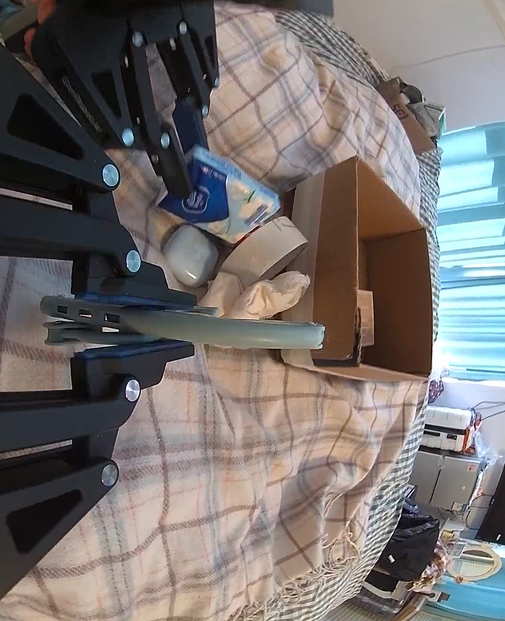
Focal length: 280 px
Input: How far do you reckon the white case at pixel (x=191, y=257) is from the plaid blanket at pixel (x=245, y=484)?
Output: 19.3 cm
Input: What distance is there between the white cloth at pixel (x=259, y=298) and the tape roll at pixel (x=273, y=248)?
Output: 4.0 cm
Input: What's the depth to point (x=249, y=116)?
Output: 24.1 cm
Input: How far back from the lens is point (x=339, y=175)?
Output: 25.4 cm
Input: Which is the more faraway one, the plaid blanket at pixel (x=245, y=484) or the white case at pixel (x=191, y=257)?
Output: the white case
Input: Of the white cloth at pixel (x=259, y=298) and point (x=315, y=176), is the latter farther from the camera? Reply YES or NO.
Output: YES
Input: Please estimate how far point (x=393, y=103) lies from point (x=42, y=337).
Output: 82.1 cm
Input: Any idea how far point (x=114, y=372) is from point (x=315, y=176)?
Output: 29.3 cm
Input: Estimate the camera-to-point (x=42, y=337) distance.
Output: 10.9 cm
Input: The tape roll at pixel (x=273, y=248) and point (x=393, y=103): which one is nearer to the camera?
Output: the tape roll at pixel (x=273, y=248)
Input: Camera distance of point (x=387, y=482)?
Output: 42.2 cm
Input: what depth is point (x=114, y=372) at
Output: 7.0 cm
